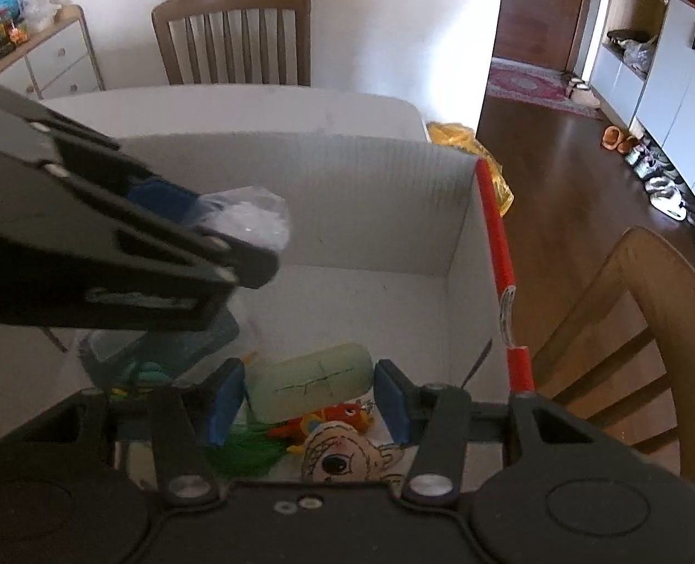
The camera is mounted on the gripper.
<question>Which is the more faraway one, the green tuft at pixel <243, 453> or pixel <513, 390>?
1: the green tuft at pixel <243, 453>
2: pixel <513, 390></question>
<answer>1</answer>
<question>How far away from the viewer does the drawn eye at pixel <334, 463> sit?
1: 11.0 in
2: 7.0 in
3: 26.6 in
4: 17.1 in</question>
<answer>2</answer>
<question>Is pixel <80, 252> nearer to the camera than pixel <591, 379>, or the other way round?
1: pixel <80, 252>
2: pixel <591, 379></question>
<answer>1</answer>
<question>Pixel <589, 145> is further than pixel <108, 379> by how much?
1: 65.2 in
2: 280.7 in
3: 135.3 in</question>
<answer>1</answer>
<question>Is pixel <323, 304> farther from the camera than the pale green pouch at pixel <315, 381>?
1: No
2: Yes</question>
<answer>2</answer>
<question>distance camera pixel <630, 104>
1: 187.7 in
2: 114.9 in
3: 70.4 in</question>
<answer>3</answer>
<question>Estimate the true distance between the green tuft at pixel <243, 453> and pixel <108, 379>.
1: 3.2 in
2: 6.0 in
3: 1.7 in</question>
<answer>1</answer>
